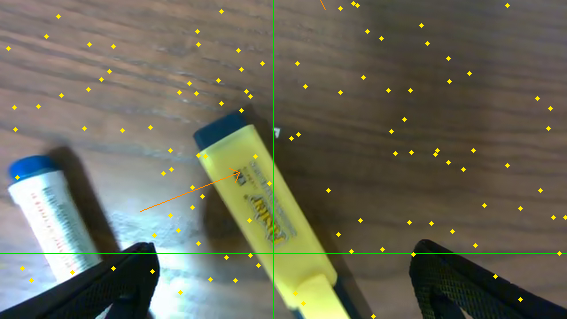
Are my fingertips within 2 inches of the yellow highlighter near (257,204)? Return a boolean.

True

